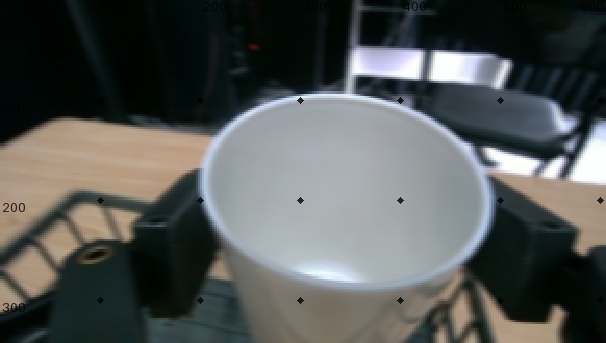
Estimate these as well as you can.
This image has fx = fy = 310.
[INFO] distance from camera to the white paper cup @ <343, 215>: 13cm.
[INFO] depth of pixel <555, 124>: 82cm.
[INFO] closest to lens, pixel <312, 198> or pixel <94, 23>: Pixel <312, 198>.
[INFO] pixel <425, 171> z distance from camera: 9cm.
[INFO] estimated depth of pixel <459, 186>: 8cm.
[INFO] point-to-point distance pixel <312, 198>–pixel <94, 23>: 141cm.
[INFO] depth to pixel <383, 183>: 11cm.
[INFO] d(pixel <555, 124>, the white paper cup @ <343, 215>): 96cm.
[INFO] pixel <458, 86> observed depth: 102cm.
